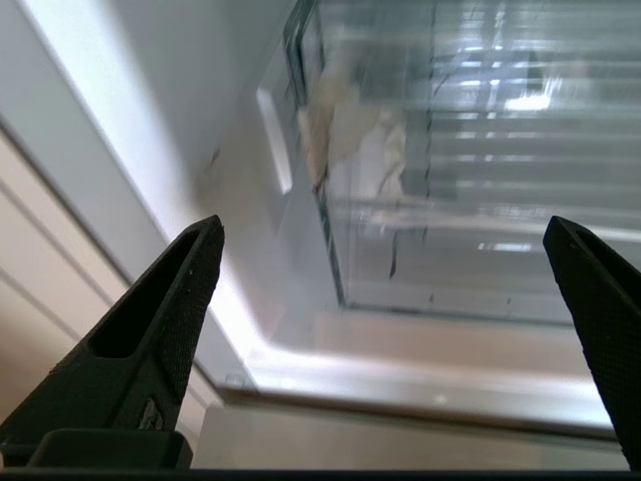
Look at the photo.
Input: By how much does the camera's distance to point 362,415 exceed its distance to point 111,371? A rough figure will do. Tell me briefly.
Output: It's 167 millimeters deeper.
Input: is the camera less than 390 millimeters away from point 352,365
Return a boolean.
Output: true
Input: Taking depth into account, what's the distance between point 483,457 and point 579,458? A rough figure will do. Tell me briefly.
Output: That's roughly 49 millimeters.
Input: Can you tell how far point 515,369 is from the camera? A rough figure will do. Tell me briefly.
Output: Approximately 194 millimeters.
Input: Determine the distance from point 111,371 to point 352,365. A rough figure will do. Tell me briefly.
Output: They're about 148 millimeters apart.
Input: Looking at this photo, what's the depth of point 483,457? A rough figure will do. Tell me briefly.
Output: The camera is 220 millimeters from point 483,457.
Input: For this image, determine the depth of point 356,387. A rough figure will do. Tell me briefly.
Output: Point 356,387 sits about 221 millimeters away.
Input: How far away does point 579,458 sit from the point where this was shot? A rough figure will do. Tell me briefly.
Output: Maybe 214 millimeters.
